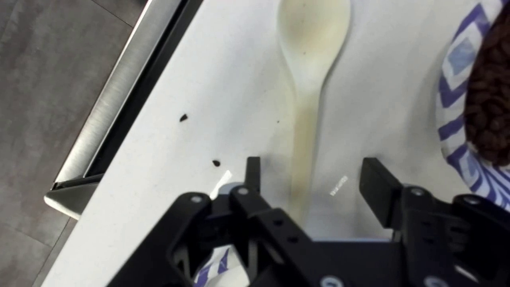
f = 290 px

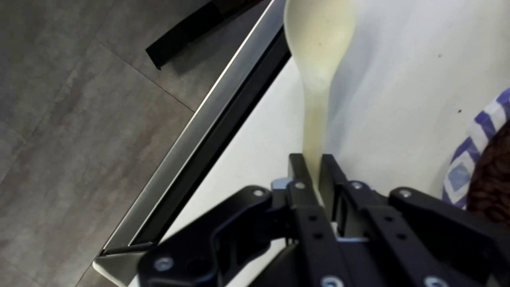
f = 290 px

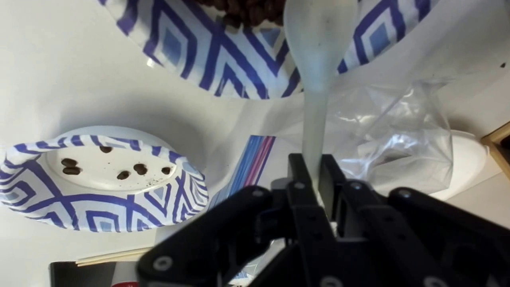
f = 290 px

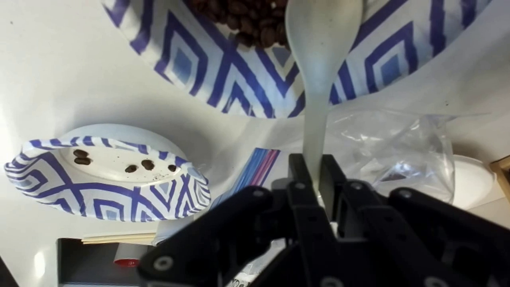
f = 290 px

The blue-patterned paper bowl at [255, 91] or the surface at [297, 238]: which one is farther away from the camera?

the blue-patterned paper bowl at [255, 91]

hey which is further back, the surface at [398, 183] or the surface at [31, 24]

the surface at [398, 183]

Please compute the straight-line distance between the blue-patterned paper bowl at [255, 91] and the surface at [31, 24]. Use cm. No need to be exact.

12 centimeters

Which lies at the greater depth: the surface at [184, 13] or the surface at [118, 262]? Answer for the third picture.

the surface at [118, 262]

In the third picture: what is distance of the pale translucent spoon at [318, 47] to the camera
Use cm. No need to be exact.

14 centimeters

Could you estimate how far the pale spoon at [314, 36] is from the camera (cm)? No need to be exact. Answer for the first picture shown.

15 centimeters

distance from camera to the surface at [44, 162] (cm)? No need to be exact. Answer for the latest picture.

23 centimeters

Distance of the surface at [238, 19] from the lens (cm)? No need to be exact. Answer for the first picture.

15 centimeters

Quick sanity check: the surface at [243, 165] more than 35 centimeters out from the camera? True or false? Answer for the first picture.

false

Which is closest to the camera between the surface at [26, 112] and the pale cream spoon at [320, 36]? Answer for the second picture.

the pale cream spoon at [320, 36]

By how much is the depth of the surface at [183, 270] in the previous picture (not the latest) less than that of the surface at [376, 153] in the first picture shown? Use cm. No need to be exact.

9 centimeters

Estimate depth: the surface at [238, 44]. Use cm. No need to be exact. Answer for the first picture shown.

16 centimeters

